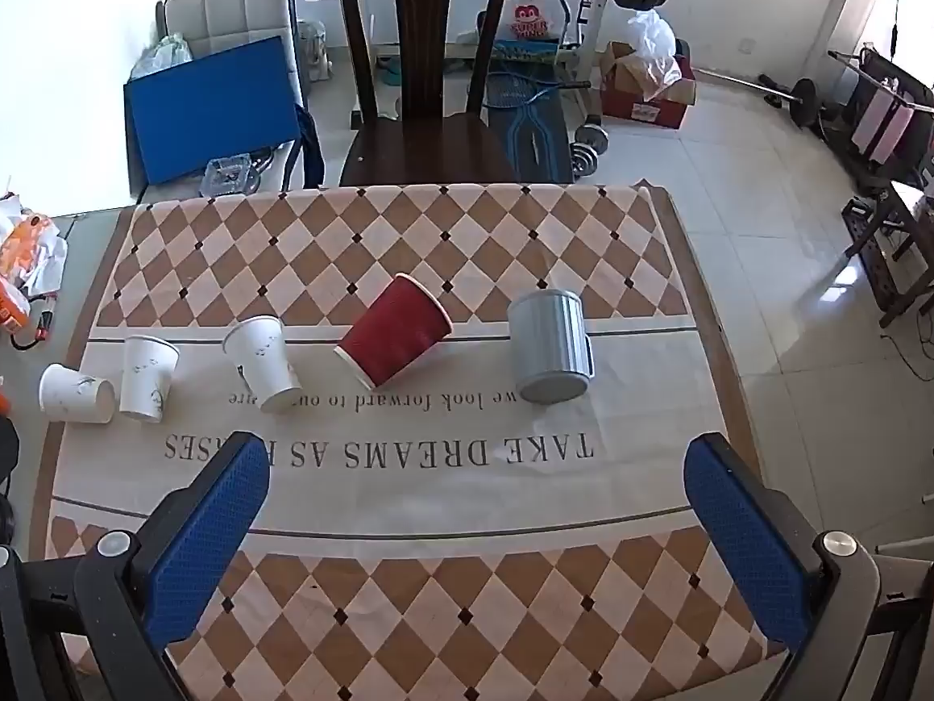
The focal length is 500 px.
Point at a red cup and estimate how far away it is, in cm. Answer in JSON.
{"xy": [406, 319], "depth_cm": 52.0}
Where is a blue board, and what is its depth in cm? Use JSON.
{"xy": [222, 104], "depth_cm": 111.3}
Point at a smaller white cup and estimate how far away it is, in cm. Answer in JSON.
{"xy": [70, 395], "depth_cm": 44.2}
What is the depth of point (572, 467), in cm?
51.0
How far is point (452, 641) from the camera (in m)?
0.397
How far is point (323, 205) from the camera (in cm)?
70.8
